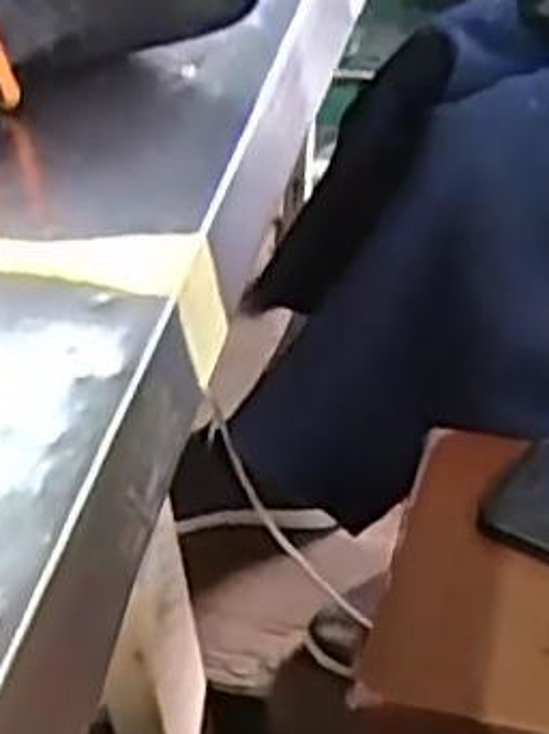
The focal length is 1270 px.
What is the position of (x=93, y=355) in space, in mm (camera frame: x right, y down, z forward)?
(-67, -4, 466)

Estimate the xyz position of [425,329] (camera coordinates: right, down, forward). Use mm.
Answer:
(88, -21, 747)

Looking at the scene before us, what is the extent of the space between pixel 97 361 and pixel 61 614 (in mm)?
106

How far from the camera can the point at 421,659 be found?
0.62m

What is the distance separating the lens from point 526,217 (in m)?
0.71

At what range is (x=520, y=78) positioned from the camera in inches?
29.11

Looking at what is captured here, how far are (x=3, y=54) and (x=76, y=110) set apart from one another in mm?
57

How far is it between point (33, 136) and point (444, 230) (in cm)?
23.5

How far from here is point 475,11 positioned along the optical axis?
0.81m

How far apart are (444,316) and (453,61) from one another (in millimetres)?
181

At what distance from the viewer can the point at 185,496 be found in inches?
43.55

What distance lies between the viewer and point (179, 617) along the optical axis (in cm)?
90.5

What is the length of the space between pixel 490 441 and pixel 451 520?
0.06 m

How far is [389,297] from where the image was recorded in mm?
738

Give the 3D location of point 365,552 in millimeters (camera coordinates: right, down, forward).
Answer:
(75, 153, 1039)

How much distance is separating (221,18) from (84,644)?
323mm

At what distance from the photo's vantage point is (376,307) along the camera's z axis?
742 mm

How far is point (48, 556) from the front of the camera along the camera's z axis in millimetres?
389
